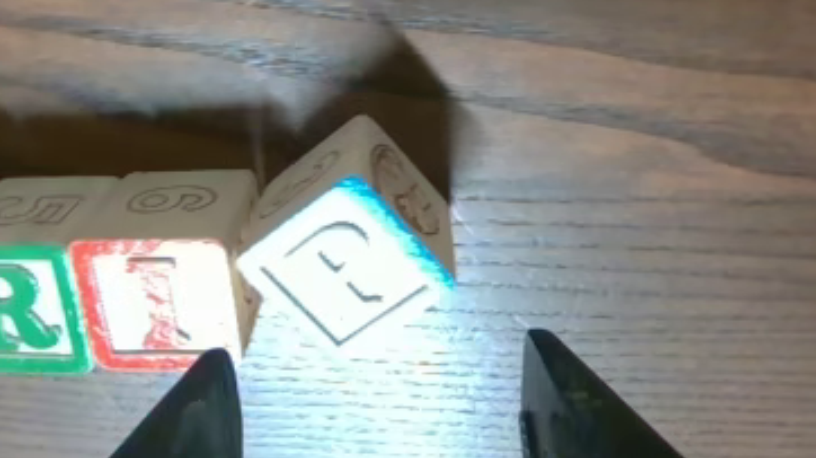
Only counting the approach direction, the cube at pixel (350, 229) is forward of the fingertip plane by 39 mm.
